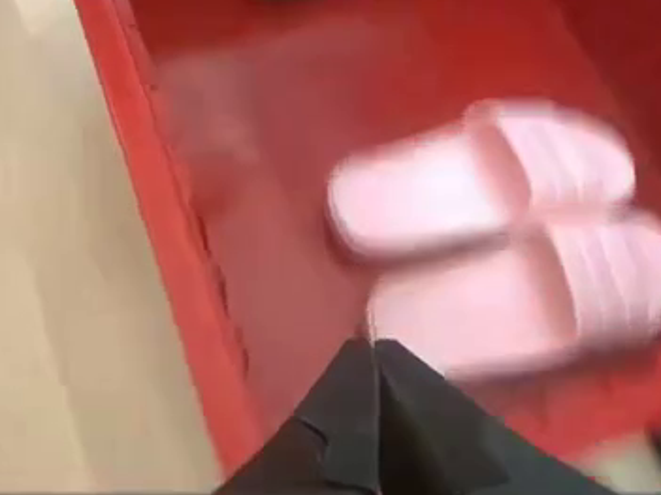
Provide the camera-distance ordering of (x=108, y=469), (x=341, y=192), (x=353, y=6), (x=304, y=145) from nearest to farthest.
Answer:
(x=108, y=469)
(x=341, y=192)
(x=304, y=145)
(x=353, y=6)

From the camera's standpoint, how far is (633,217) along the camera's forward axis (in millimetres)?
480

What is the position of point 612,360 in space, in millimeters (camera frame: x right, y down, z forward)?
(205, 82, 439)

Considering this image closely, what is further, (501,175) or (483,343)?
(501,175)

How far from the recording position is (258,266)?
1.510 ft

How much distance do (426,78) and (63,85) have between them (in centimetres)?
31.2

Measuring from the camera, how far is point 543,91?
1.841 ft

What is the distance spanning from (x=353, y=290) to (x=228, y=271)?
9.4cm

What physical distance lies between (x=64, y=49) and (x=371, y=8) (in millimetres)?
277

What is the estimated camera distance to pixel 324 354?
436 millimetres

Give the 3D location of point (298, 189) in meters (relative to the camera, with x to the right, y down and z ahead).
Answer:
(-0.026, -0.047, 0.492)

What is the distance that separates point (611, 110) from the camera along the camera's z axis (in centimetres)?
56.0

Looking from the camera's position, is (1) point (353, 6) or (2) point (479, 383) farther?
(1) point (353, 6)

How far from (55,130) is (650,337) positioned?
0.486 m

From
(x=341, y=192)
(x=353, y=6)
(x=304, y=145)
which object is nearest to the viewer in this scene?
(x=341, y=192)

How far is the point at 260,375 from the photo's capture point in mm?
423

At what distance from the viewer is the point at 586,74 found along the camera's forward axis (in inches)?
22.56

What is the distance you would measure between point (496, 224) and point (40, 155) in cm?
35.7

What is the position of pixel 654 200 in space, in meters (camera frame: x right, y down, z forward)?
(0.279, -0.040, 0.526)

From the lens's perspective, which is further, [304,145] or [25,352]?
[304,145]

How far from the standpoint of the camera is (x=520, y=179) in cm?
45.5

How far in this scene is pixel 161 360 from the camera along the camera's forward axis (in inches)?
16.83

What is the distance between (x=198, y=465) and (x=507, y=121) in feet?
1.115
